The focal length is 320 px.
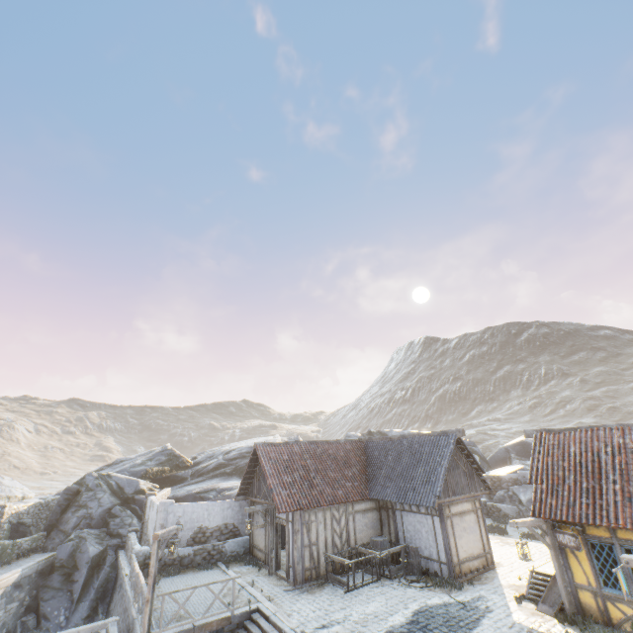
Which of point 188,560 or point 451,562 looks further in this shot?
point 188,560

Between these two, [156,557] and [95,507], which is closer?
[156,557]

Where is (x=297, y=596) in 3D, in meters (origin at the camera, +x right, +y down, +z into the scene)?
(-0.79, 11.50, 12.98)

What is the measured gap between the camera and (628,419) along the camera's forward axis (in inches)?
2035

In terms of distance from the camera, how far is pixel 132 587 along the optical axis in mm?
14000

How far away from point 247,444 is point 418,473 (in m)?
25.4

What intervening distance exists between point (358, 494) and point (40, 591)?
19968 millimetres

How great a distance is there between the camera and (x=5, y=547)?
64.2ft

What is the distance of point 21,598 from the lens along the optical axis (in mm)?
17828

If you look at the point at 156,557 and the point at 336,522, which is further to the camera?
the point at 336,522

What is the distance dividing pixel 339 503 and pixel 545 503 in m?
8.95

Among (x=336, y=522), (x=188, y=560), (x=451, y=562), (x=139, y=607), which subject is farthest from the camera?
(x=188, y=560)

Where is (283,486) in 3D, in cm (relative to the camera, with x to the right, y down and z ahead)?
(-166, 849, 1584)

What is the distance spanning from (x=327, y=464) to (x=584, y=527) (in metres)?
11.5

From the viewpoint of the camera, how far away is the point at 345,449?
20.3 metres

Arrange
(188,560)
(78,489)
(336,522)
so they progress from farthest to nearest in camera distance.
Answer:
(78,489) > (188,560) > (336,522)

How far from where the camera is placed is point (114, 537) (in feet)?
70.7

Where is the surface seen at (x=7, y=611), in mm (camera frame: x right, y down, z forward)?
(-16495, 15756, 16891)

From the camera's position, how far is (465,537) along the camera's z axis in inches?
573

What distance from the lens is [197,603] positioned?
12.8m

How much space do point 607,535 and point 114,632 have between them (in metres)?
17.3

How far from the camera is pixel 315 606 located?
12086 millimetres

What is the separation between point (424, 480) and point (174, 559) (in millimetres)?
13821
